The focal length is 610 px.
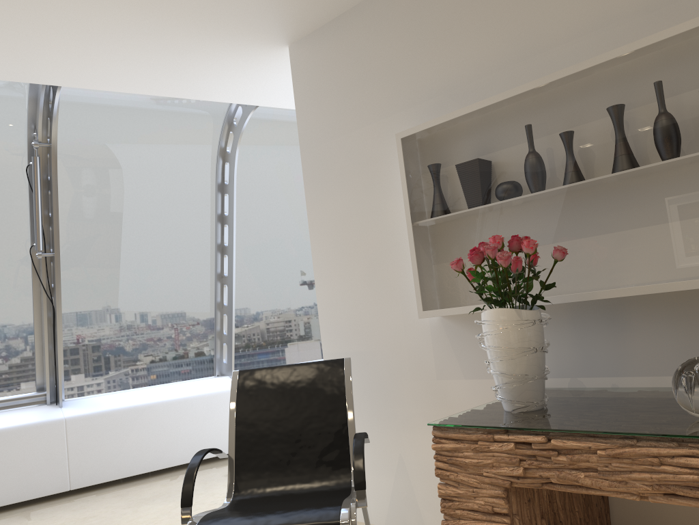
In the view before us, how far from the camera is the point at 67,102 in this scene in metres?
4.85

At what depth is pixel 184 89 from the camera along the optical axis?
4.30 meters

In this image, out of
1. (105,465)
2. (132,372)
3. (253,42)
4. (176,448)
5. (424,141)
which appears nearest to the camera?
(424,141)

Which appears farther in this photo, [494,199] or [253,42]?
[253,42]

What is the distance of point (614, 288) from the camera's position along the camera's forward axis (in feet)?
7.50

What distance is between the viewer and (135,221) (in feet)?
18.0

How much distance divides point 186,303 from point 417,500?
343cm

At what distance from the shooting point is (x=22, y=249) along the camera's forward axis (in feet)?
16.5

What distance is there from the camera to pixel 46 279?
5.13m

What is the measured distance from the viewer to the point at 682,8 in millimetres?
2261

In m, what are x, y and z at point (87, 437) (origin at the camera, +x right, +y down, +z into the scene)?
(-2.15, 1.43, 4.97)

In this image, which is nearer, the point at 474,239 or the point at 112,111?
the point at 474,239

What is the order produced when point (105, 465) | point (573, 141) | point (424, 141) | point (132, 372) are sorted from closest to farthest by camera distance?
point (573, 141)
point (424, 141)
point (105, 465)
point (132, 372)

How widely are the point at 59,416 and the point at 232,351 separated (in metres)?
1.60

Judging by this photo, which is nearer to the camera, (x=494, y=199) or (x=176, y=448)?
(x=494, y=199)

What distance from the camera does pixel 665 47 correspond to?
2148 millimetres

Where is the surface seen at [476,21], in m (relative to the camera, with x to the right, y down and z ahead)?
(0.60, -1.14, 2.88)

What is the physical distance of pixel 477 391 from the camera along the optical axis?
2.91 meters

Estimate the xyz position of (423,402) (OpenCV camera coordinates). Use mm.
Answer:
(383, 722, 3131)

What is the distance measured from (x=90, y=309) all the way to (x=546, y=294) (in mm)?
4282

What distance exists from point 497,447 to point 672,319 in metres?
0.91

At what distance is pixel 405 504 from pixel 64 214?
12.3 ft

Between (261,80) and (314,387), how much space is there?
234 centimetres
